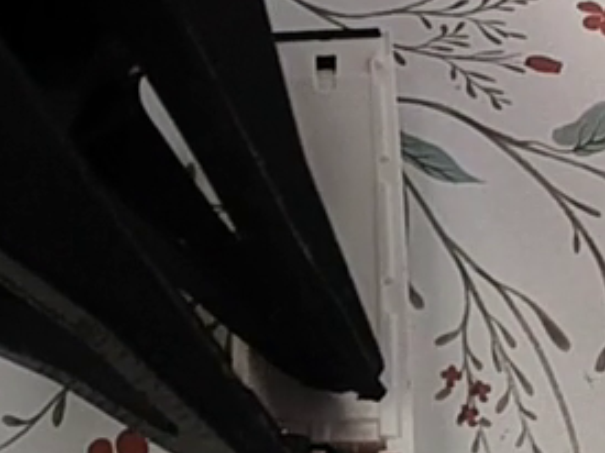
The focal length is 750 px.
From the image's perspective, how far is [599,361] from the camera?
13.7 cm

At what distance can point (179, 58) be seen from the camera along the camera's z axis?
0.083m

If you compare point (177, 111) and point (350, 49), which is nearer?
point (177, 111)

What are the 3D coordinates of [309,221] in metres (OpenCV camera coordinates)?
(0.001, -0.001, 0.093)

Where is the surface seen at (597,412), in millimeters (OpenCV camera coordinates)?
(56, 35, 132)

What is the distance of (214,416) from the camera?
8.7cm

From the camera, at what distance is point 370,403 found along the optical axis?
113 mm

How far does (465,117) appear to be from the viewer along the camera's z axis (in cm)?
17.5

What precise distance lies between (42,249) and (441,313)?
3.66 inches

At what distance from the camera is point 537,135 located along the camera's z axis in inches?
6.71

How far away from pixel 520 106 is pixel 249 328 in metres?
0.106

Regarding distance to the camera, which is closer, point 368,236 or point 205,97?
point 205,97

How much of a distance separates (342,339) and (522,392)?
55 mm

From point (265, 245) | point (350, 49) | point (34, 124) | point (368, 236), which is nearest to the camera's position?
point (34, 124)

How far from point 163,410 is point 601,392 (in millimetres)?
87

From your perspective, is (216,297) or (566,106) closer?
(216,297)

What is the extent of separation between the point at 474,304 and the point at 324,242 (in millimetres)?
62

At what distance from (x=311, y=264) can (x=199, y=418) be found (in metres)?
0.023

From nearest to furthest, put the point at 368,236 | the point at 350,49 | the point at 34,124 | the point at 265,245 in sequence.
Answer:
1. the point at 34,124
2. the point at 265,245
3. the point at 368,236
4. the point at 350,49

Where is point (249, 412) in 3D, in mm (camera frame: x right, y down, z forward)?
(-6, 23, 89)

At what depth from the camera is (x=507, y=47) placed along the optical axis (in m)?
0.188

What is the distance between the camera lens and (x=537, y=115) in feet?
0.570

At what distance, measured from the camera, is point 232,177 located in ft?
0.294
